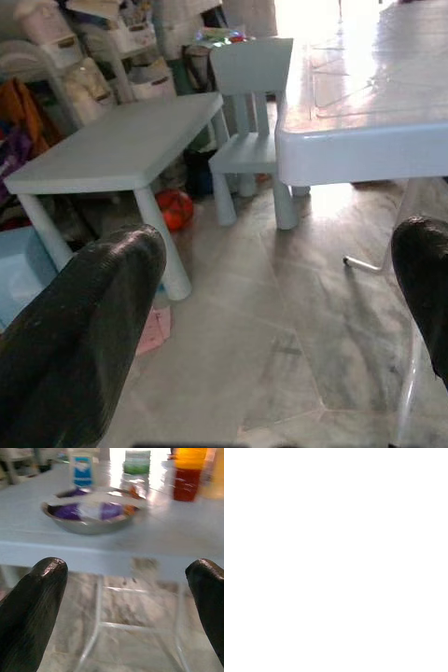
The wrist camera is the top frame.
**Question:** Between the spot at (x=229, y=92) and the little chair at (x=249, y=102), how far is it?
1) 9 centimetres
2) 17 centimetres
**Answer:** 1)

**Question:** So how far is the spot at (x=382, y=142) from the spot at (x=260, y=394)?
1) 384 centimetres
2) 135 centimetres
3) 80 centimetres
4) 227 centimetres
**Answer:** 3)

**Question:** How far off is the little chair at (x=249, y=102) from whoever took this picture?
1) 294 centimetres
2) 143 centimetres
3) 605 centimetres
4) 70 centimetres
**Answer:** 2)

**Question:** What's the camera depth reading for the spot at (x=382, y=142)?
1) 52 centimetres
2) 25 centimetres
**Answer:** 2)

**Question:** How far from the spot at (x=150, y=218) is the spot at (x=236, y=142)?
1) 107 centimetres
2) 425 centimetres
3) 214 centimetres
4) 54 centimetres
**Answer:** 4)

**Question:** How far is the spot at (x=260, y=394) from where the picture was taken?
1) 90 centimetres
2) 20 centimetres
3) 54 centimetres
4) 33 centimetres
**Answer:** 1)

